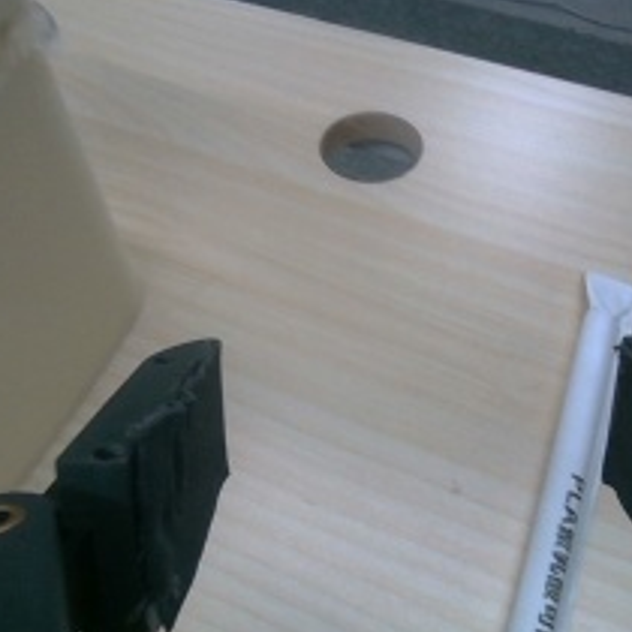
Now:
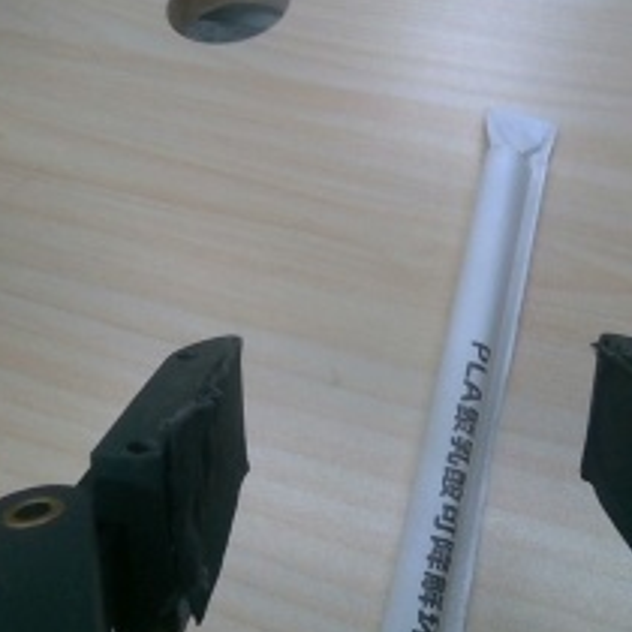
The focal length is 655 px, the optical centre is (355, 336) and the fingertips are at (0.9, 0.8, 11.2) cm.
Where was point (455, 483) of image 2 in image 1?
[555, 588]
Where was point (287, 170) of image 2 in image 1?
[419, 302]
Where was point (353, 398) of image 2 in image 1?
[470, 506]
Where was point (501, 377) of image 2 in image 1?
[590, 502]
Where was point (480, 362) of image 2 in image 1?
[576, 491]
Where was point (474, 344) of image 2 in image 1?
[572, 476]
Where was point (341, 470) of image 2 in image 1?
[459, 565]
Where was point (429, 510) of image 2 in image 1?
[533, 608]
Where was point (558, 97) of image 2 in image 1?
out of view
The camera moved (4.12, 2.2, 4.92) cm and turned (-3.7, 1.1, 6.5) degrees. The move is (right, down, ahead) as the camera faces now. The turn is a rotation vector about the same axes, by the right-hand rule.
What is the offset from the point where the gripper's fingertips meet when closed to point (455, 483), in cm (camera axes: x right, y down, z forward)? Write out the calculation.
In image 1: (555, 588)
Lens distortion: small
Without the rotation = (555, 588) rotated by (3.7, -1.1, -6.5) degrees = (561, 517)
Shift in x = 561 - 455 = 106 px
Pixels from centre = 561 - 355 = 206 px
Depth = (focal length * move right - pixels from centre * move ahead) / shift = (655 * 4.12 - 206 * 4.92) / 106 = (2698.6 - 1013.52) / 106 = 1685.08 / 106 = 15.9 cm
Right of the camera = (x - centre x) * depth / focal length = (455 - 355) * 15.9 / 655 = 2.4 cm
Down from the camera = (y - centre y) * depth / focal length = (483 - 336) * 15.9 / 655 = 3.6 cm
Offset = (right, down, depth) - fingertips = (2.4, 3.6, 15.9) - (0.9, 0.8, 11.2) = (1.5, 2.8, 4.7) cm
Between the fingers? no
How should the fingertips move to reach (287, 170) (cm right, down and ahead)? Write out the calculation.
In image 1: (419, 302)
Lens distortion: small
Without the rotation = (419, 302) rotated by (3.7, -1.1, -6.5) degrees = (400, 253)
Shift in x = 400 - 287 = 113 px
Pixels from centre = 400 - 355 = 45 px
Depth = (focal length * move right - pixels from centre * move ahead) / shift = (655 * 4.12 - 45 * 4.92) / 113 = (2698.6 - 221.4) / 113 = 2477.2 / 113 = 21.9 cm
Right of the camera = (x - centre x) * depth / focal length = (287 - 355) * 21.9 / 655 = -2.3 cm
Down from the camera = (y - centre y) * depth / focal length = (170 - 336) * 21.9 / 655 = -5.6 cm
Offset = (right, down, depth) - fingertips = (-2.3, -5.6, 21.9) - (0.9, 0.8, 11.2) = (-3.2, -6.4, 10.7) cm
Between the fingers? no
